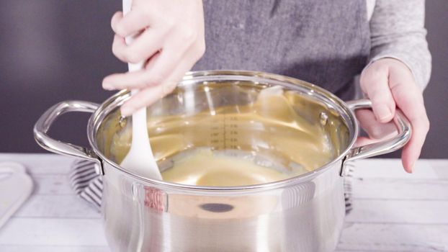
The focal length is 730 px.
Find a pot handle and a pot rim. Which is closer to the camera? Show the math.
Pot handle: pixel (380, 145), depth ≈ 61.8 cm
Pot rim: pixel (227, 74), depth ≈ 74.9 cm
Comparison: 61.8 < 74.9
Closer: pot handle
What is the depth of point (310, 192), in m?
0.580
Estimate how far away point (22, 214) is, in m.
0.775
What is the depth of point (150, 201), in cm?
57.1
